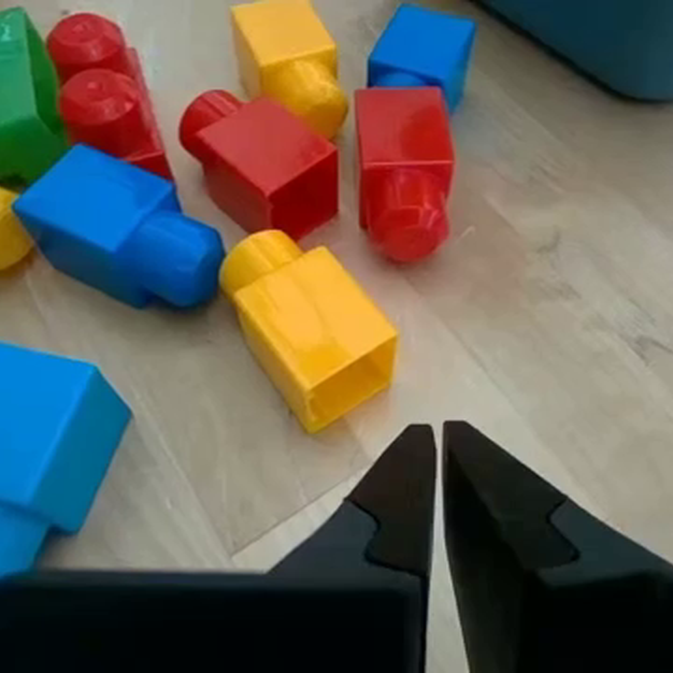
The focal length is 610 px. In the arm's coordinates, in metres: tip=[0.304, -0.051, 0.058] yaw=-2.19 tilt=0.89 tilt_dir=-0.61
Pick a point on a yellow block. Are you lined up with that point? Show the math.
Yellow block: at (315, 335)
Spot straight below the gripper: (420, 532)
Error right in the picture ~ -0.028 m
Error up in the picture ~ 0.044 m
Picture right, in the arm's axes = (cos(yaw), sin(yaw)) = (cos(-2.19), sin(-2.19)) = (-0.580, -0.814)
Picture up, in the arm's axes = (-sin(yaw), cos(yaw)) = (0.814, -0.580)
Move = error right * picture right + error up * picture up = -0.028 * (-0.580, -0.814) + 0.044 * (0.814, -0.580) = (0.052, -0.003) m
Target = tip + move = (0.304, -0.051) + (0.052, -0.003) = (0.356, -0.054) m
Length of the move = sqrt(0.052**2 + (-0.003)**2) = 0.052 m
Lined up (within 0.02 m)? 0.052 >= 0.02, so no
